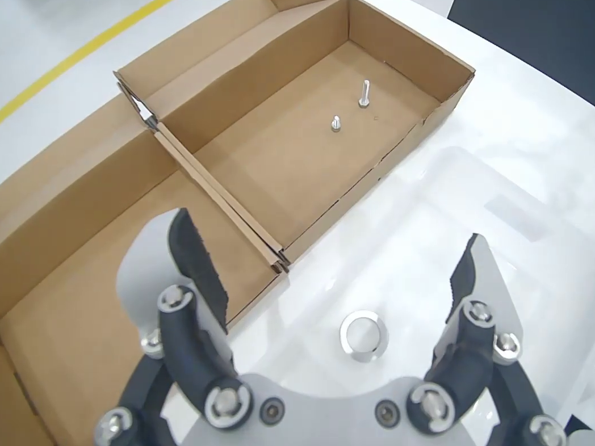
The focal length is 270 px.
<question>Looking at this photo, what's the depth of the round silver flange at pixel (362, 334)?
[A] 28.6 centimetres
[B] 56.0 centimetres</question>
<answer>[A]</answer>
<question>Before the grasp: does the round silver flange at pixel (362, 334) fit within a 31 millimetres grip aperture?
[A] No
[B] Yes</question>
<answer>[A]</answer>
